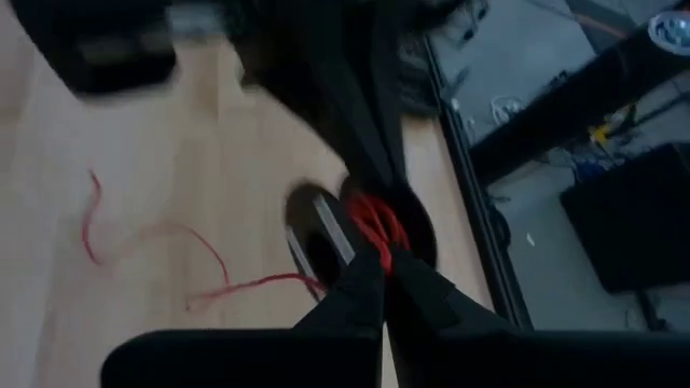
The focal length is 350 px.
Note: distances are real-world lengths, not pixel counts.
Judging from the image, how far is pixel <178, 197> from pixel <170, 290>? No need to be exact. Say it as you would aloud.
ninety-one millimetres
Is pixel <612, 328> at a shallower depth than pixel <178, 197>? True or false?
false
Camera distance of pixel <385, 233>? No need to be exact. Say it as you would aloud.
one hundred forty-five millimetres
From the camera, how far is pixel <519, 96>? No need to be exact. Say it as you would aloud.
two thousand three hundred seventy-six millimetres
closer to camera: pixel <170, 290> or pixel <644, 233>?
pixel <170, 290>
